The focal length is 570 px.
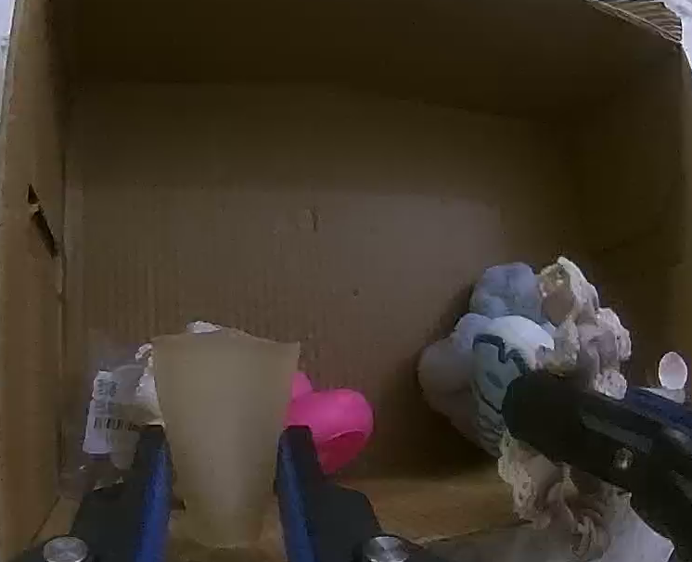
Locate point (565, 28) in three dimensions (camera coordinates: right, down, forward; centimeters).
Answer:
(10.1, -10.8, 22.0)

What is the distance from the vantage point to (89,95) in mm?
221

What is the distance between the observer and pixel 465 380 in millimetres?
223

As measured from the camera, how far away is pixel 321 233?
0.811 feet

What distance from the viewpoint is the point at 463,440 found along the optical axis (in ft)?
0.806

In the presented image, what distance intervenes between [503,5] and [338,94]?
0.093 metres

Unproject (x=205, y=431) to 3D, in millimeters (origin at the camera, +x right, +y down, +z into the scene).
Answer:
(-28, 31, 113)

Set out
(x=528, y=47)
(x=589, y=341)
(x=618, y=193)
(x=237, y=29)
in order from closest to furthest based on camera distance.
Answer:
(x=589, y=341) → (x=237, y=29) → (x=528, y=47) → (x=618, y=193)

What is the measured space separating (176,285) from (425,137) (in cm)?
14.4

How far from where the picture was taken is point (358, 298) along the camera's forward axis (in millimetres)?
246

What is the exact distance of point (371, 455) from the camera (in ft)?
0.749

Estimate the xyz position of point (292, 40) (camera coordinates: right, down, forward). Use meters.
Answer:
(-0.019, -0.098, 0.218)

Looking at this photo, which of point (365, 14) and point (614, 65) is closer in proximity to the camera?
point (365, 14)

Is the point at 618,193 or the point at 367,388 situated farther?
the point at 618,193

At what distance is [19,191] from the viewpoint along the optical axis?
122 mm

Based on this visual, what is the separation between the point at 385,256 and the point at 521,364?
0.291 feet

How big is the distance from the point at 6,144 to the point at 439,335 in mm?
196

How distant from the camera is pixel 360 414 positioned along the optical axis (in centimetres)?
20.0

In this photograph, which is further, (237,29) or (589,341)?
(237,29)

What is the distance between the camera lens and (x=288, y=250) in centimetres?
24.0

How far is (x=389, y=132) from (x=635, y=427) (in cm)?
19.2

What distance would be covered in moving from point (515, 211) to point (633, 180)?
69 millimetres

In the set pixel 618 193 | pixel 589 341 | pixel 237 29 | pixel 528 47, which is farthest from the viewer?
pixel 618 193
